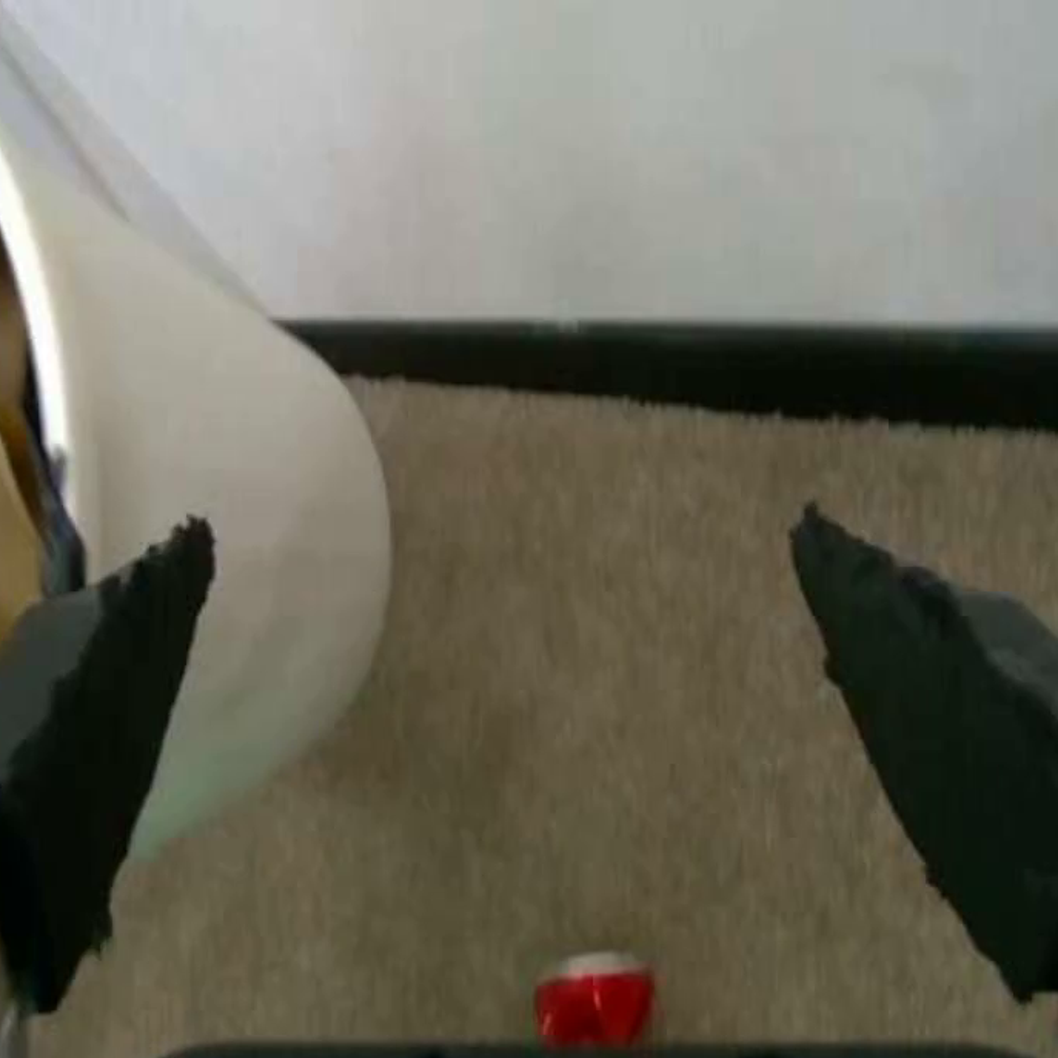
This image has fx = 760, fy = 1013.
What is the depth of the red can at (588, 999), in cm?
34.8
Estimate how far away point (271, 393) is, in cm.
26.7
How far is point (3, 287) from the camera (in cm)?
25.2
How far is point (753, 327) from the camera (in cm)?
44.0
